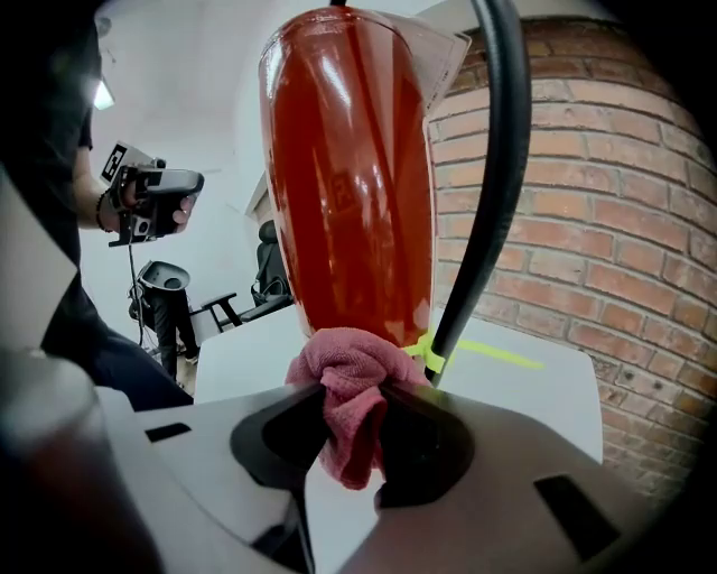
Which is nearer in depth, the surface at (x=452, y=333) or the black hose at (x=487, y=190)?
the black hose at (x=487, y=190)
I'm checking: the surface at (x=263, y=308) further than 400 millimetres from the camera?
yes
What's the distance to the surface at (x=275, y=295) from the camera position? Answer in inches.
40.3 inches
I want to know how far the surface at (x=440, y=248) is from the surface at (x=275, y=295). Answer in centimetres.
97.2 centimetres
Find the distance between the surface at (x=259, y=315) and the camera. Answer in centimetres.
61.7 centimetres
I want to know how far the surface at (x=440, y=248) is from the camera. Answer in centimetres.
39.6 centimetres
